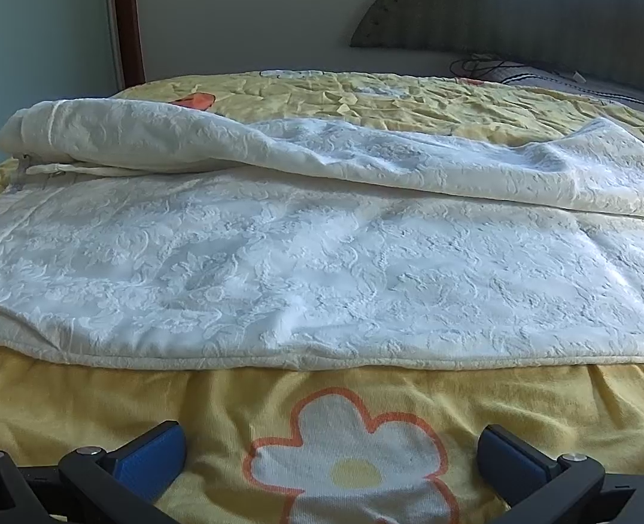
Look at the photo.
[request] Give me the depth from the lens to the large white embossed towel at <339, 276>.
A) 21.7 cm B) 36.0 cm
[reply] A
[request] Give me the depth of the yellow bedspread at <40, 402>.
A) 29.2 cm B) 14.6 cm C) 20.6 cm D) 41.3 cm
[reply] B
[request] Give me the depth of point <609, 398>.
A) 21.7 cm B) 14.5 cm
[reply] B
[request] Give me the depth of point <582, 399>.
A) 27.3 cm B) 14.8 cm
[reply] B
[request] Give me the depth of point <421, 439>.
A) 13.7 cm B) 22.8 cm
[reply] A
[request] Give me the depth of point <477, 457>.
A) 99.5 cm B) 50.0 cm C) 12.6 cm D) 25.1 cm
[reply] C
